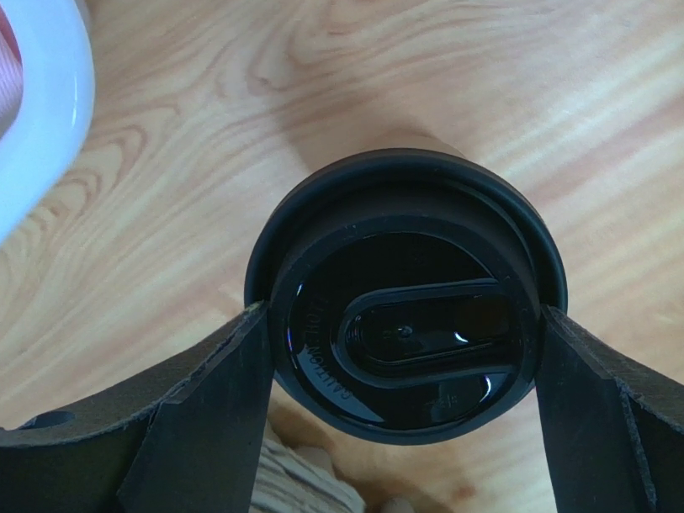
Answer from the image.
How far does the black lid at (407, 294) lie from the point of view of this shot in cm? A rough figure will do. Answer in JSON. -> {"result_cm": 13}
Compare the depth of the point at (650, 118) and the point at (381, 498); which is closer to the camera? Answer in JSON. -> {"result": "point at (650, 118)"}
Looking at this photo, what's the depth of the point at (683, 68) in cm? A rough figure will do. Answer in JSON. -> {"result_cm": 21}
How much is the distance from the point at (381, 74) to the black lid at (407, 294) in cm? A rough figure will do. Answer in JSON. -> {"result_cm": 12}
Is it the point at (103, 169) or the point at (609, 367) that's farther from the camera? Answer in JSON. -> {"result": "point at (103, 169)"}
Would you say the point at (381, 74) or the point at (439, 291) is farther from the camera? Answer in JSON. -> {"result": "point at (381, 74)"}
